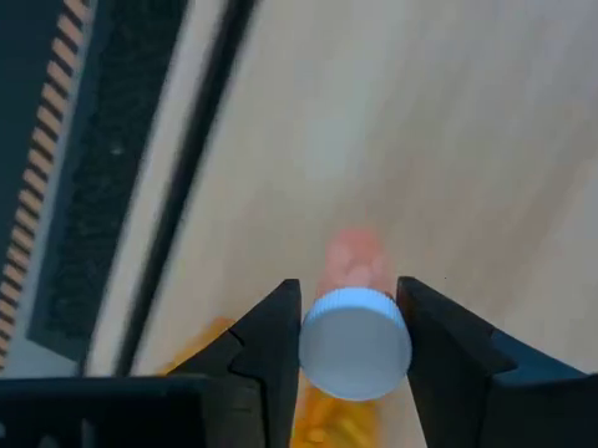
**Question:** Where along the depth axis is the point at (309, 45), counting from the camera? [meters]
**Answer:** Maybe 0.158m.

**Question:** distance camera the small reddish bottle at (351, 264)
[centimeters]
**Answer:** 17.1cm or so.

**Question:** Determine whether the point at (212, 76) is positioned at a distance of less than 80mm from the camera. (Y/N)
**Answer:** N

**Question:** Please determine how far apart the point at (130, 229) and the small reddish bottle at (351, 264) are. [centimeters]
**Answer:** The distance is about 11.8cm.

